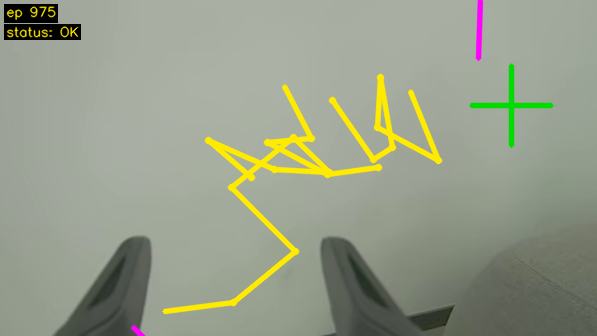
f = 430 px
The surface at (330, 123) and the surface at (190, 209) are 24 centimetres apart.
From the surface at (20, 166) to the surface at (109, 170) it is 10 centimetres.
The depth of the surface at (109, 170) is 53 centimetres.
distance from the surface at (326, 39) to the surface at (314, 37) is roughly 2 centimetres
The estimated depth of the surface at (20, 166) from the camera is 48 centimetres.
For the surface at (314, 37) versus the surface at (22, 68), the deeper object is the surface at (314, 37).
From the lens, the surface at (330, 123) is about 64 centimetres away.
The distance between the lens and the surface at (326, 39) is 59 centimetres.
